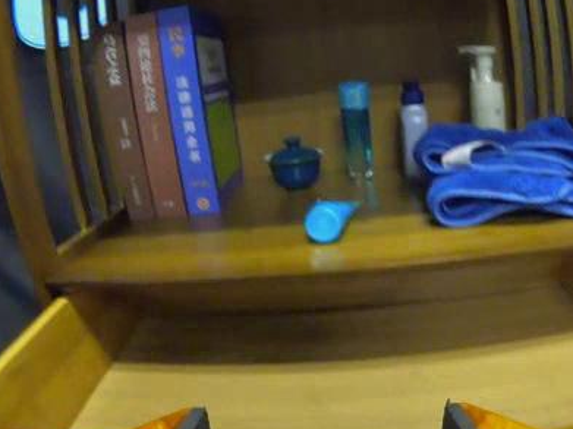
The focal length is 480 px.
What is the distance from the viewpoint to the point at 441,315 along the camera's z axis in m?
0.460

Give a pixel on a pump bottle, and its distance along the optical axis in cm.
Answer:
[488, 88], 54.4 cm

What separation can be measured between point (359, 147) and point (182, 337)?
0.329 metres

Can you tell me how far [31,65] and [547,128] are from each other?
993mm

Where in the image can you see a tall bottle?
(355, 129)

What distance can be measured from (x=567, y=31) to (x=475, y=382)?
42.3 centimetres

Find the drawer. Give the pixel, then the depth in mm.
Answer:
[359,388], 374 mm

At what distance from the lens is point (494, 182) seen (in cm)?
37.8

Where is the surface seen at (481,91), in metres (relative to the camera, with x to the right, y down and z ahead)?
(0.242, -0.179, 0.549)

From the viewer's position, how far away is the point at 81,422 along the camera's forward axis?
1.161ft

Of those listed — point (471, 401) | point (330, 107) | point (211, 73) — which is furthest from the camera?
point (330, 107)

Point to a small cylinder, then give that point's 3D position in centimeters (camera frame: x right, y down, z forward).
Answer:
(330,220), at (3.8, 0.6, 41.6)

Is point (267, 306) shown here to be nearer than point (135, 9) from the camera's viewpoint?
Yes

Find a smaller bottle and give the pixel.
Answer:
[412, 123]

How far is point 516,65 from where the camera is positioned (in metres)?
0.573

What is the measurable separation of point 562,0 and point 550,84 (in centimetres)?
12.2

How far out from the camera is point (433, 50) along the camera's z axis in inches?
24.01

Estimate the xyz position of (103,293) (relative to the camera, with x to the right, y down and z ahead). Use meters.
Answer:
(-0.184, 0.089, 0.449)

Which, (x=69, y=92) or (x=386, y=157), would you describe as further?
(x=386, y=157)

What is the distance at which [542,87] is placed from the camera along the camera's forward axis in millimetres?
506

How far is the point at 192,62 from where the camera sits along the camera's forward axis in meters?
0.498

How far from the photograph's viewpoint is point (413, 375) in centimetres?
37.9

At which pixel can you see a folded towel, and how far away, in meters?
[516,185], 0.368 meters
